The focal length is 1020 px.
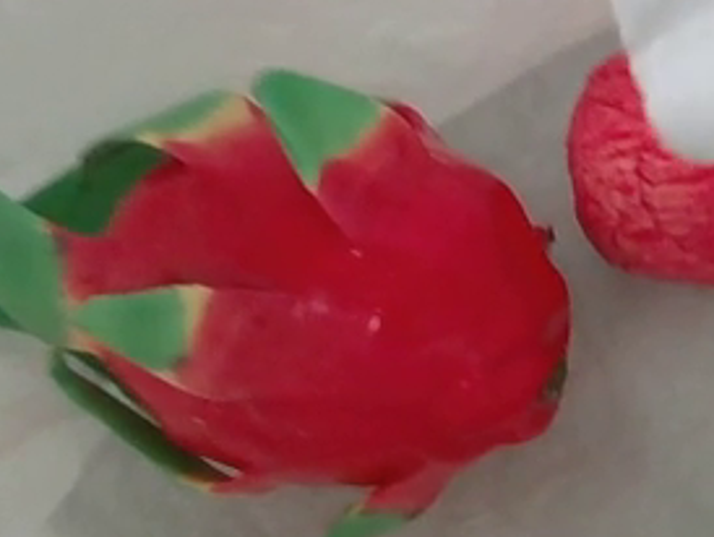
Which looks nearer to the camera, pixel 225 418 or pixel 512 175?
pixel 225 418

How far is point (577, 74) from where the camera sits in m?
0.324

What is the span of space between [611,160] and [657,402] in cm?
7.5

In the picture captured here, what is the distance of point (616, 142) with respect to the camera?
237 mm

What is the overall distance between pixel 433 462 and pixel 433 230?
2.08 inches

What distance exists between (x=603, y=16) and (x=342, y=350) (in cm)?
17.4

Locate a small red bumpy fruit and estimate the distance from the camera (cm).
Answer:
(671, 202), 23.3 cm

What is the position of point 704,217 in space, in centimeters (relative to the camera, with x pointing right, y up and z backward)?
(8.2, 1.2, -23.3)

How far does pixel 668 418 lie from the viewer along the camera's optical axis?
0.270m

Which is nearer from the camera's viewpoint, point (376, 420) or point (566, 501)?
point (376, 420)

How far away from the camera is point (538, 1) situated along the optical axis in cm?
33.8

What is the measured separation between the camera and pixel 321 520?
0.948 feet

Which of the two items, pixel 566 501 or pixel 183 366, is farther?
pixel 566 501

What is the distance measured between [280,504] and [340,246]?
105 millimetres

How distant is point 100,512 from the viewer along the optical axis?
1.016ft

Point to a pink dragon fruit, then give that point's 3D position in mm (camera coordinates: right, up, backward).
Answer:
(306, 295), at (-10, -6, -217)

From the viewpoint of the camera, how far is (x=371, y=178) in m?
0.218

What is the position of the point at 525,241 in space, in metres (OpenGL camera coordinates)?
(0.039, 0.006, -0.235)

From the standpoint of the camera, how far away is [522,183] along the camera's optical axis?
1.027 ft
